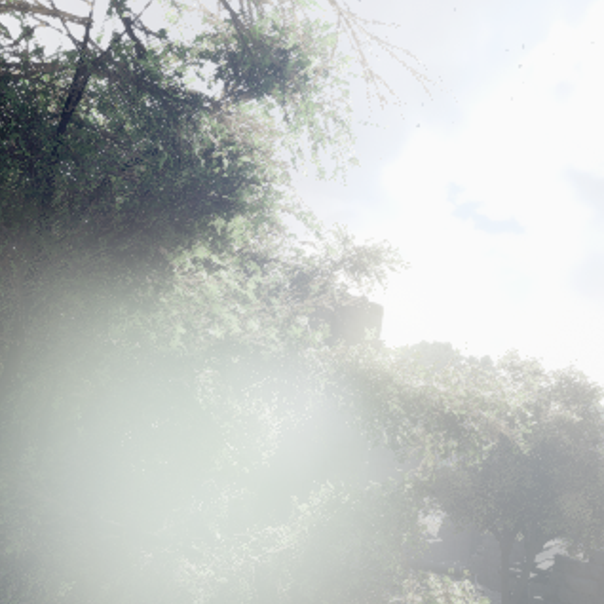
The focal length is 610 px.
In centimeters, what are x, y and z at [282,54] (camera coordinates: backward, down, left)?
(-370, -139, 9)

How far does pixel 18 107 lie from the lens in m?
2.22

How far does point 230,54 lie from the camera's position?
12.0ft

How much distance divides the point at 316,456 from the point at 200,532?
16.0 meters

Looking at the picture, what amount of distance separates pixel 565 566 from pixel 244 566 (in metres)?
15.4

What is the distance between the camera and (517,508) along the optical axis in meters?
14.8

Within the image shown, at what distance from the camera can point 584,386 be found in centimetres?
1648

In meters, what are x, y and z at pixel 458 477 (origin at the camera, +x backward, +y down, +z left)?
(-14.66, 4.52, -3.99)

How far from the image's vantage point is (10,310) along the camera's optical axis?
4.01 meters

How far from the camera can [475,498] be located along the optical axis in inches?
582

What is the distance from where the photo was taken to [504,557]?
16.0 meters

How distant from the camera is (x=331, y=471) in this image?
66.8 ft

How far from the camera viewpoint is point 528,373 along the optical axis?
15737mm

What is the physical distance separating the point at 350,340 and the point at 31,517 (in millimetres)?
18465

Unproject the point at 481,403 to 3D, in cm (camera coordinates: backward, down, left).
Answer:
(-455, 82, -140)

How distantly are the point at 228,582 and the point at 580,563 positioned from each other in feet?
50.7

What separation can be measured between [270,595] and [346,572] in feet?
1.60
